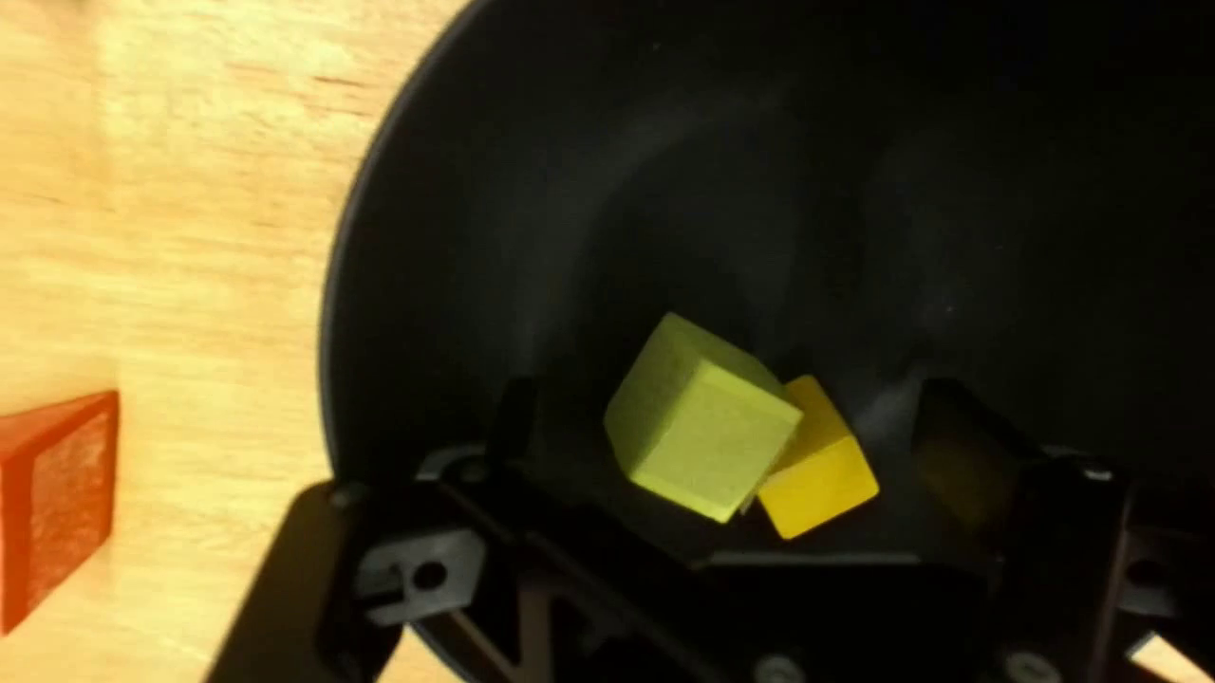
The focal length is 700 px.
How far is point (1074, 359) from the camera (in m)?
0.164
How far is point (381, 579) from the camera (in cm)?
10.7
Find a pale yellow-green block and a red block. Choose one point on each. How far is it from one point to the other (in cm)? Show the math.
Pale yellow-green block: pixel (702, 415), depth ≈ 15.1 cm
Red block: pixel (61, 437), depth ≈ 15.7 cm
Gap across the image ≈ 14.4 cm
Depth gap = 15.7 - 15.1 = 0.6 cm
Total distance = sqrt(gap across the image^2 + depth gap^2) = sqrt(14.4^2 + 0.6^2) = 14.4 cm
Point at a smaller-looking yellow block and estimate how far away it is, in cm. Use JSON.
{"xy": [820, 482], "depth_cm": 17.1}
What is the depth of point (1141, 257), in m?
0.147
